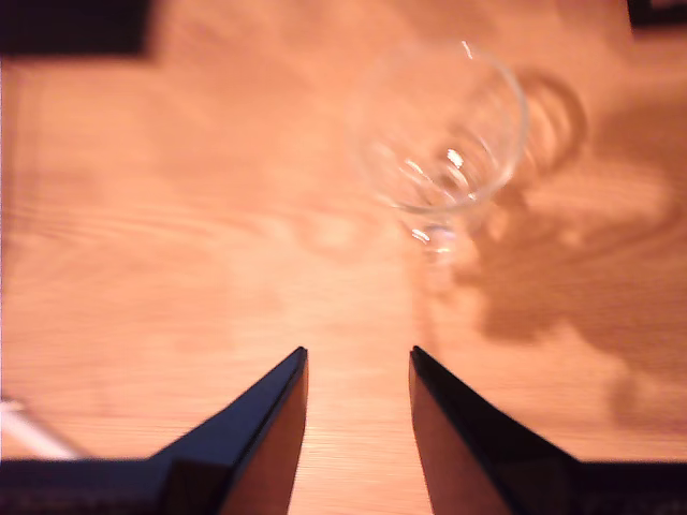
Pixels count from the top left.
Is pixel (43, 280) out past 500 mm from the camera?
no
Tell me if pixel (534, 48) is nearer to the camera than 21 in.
yes
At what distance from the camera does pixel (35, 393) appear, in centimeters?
31.4 cm
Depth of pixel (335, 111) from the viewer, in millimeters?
302 mm
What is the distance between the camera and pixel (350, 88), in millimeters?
302 mm
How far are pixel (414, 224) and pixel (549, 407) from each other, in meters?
0.120 m
